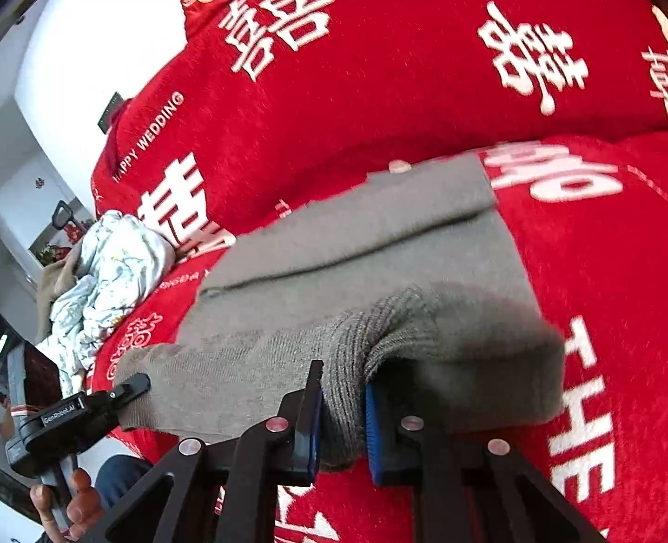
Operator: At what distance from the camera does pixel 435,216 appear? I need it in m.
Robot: About 0.233 metres from the camera.
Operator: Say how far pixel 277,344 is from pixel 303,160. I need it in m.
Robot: The distance is about 0.409 metres.
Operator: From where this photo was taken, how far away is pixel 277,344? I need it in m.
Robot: It's about 0.159 metres away.
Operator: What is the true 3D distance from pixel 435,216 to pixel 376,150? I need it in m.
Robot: I get 0.264 metres.
